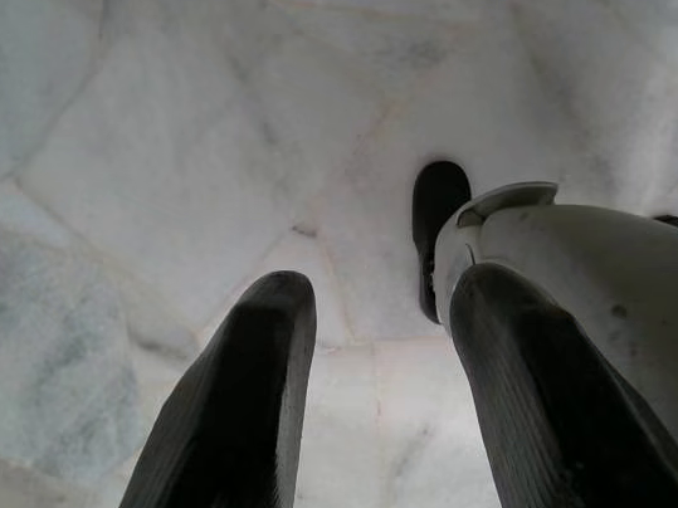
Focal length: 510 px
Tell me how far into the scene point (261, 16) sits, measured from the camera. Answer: 62.9 centimetres
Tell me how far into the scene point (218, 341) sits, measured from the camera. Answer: 7.2 centimetres
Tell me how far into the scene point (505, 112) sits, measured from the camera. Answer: 61.5 centimetres
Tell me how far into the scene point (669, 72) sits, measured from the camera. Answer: 60.5 centimetres
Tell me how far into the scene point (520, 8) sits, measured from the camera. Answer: 60.8 centimetres
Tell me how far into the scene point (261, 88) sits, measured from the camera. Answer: 62.9 centimetres
